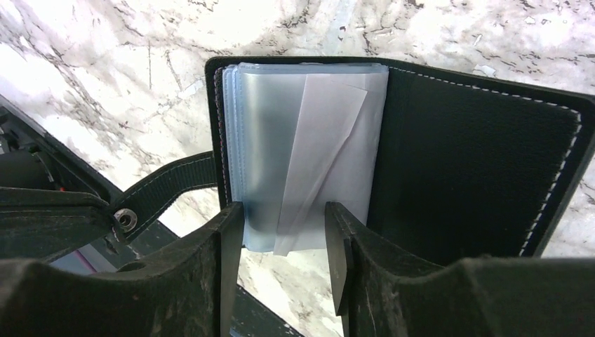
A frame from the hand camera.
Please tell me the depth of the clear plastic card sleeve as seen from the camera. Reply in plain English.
It's roughly 125 mm from the lens.

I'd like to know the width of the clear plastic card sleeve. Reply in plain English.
65 mm or so.

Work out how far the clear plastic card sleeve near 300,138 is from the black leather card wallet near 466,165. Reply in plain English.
It's about 64 mm.

